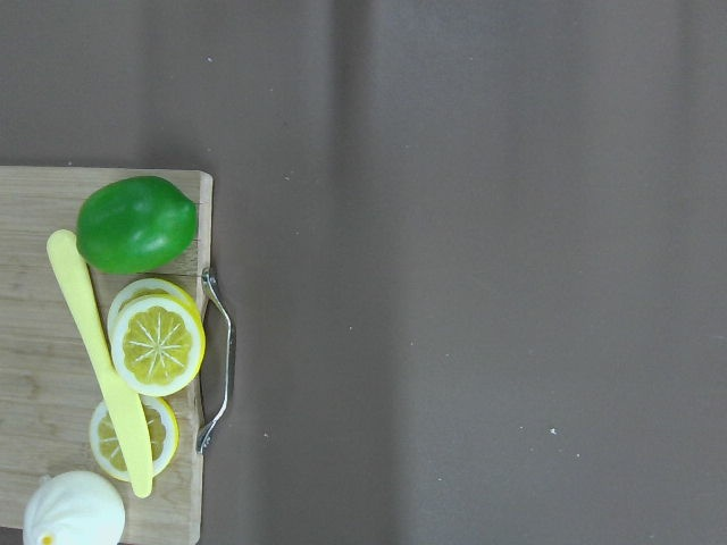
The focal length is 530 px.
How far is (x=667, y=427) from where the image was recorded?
1.000 ft

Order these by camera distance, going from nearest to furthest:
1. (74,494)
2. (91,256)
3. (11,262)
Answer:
(91,256)
(74,494)
(11,262)

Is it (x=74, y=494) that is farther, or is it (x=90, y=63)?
(x=90, y=63)

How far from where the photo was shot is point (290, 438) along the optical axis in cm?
33.5

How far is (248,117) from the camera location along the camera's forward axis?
0.333 m

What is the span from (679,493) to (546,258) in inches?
6.17

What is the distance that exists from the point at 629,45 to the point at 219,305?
0.290m

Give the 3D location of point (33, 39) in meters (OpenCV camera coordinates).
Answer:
(-0.223, -0.156, 0.352)

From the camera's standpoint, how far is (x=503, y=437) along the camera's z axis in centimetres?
31.7

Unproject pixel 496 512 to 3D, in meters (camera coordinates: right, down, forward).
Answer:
(0.080, 0.147, 0.319)

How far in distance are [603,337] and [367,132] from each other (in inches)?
7.37

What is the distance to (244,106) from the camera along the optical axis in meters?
0.334

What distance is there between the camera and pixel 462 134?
1.037 ft

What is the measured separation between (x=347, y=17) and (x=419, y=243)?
0.146 m

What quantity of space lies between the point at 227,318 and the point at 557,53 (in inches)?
10.08

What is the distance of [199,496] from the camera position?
0.338 m

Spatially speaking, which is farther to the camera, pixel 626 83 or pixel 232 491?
pixel 232 491

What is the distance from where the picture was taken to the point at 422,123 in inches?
12.56

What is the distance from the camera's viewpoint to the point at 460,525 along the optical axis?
1.056 ft

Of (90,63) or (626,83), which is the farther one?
(90,63)

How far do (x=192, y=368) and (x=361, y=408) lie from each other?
105mm

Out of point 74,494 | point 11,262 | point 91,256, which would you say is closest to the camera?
point 91,256

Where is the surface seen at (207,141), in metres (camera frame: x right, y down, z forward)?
(-0.101, -0.083, 0.337)
